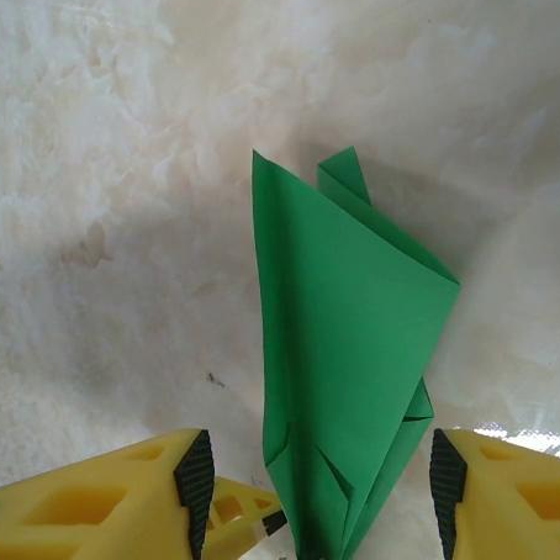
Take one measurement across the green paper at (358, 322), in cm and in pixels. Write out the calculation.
Physical span: about 14.8 cm
Endpoints: (352, 149), (367, 530)
Span in the image = sqrt((367 - 352)^2 + (530 - 149)^2) = 381 px
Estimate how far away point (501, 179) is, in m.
0.135
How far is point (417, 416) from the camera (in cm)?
16.7
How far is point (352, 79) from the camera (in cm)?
16.1
